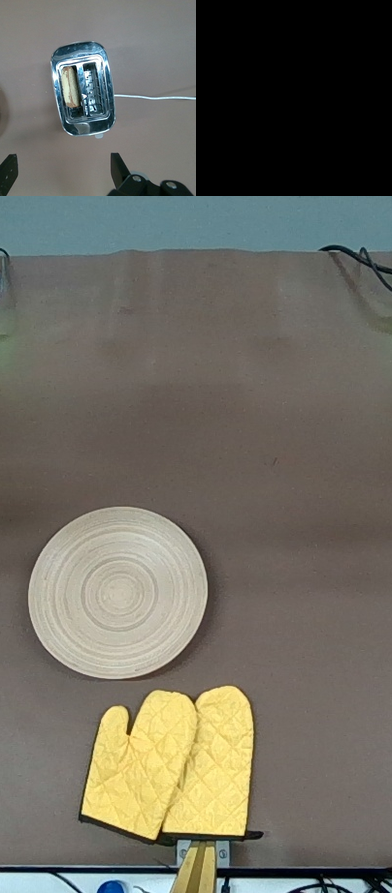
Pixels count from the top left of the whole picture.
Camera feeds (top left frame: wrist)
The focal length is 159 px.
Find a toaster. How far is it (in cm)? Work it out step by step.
Location: (83, 87)
Endpoints: (75, 42), (91, 134)
Apparent span = √((91 - 75)² + (134 - 42)²) = 93 px
True span ≈ 24.7 cm
Distance = focal length · true span / apparent span = 159 · 24.7 / 93 = 42.2 cm
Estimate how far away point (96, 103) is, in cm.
48.2
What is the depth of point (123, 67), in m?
0.579
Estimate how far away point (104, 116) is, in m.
0.426
